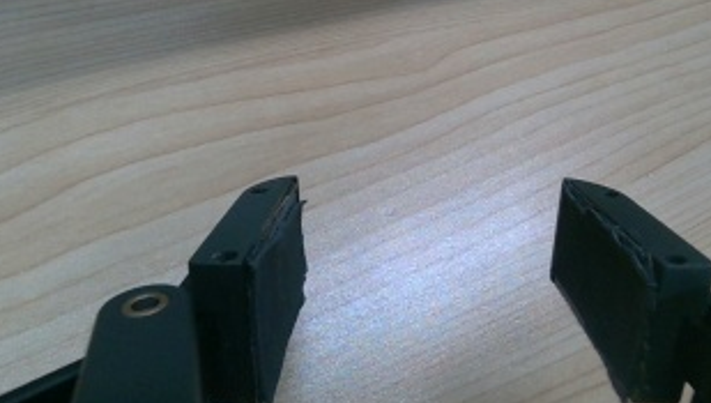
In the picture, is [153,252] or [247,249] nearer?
[247,249]

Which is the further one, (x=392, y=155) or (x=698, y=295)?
(x=392, y=155)

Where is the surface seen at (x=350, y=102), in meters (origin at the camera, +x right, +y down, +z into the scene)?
(-0.001, -0.033, 0.167)

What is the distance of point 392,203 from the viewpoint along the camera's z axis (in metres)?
0.148

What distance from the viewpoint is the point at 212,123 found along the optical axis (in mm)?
155

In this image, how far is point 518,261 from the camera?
143 mm

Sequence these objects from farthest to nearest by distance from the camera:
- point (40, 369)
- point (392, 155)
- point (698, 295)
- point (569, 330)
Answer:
point (392, 155)
point (569, 330)
point (40, 369)
point (698, 295)

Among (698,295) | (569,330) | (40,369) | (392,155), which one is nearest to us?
(698,295)

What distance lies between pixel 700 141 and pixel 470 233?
11.0 cm

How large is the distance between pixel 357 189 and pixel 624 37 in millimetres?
147

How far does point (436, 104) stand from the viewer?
0.172 metres

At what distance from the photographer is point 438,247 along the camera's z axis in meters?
0.142

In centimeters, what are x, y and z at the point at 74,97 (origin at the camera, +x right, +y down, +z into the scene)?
(-8.1, -3.0, 15.3)

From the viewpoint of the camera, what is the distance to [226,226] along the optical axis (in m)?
0.087

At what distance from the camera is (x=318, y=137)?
15.8cm

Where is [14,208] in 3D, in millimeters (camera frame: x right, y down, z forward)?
(-85, 2, 132)

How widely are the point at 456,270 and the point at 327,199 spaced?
0.042m

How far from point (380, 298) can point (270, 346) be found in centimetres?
5.3

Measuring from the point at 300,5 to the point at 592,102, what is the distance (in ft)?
0.379

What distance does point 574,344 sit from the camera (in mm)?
131

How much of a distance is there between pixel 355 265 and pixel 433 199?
3.4 centimetres

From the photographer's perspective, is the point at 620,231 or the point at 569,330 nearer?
the point at 620,231

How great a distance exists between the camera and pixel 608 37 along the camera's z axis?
0.682 feet
